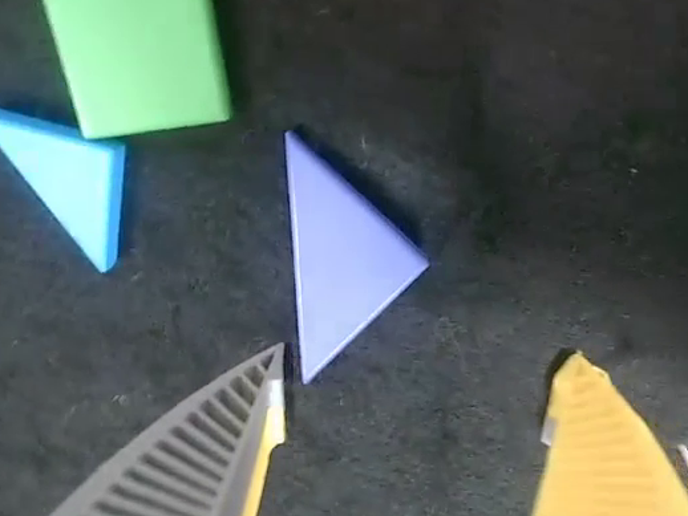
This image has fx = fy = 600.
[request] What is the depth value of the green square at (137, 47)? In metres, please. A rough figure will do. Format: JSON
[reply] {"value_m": 0.14}
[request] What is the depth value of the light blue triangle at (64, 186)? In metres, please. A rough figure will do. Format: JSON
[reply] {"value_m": 0.15}
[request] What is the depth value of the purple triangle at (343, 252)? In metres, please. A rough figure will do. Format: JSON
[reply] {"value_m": 0.16}
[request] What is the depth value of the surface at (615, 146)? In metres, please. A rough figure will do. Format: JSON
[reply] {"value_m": 0.16}
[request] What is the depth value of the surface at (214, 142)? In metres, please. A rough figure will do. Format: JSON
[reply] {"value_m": 0.16}
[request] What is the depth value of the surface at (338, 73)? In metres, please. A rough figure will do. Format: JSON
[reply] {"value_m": 0.15}
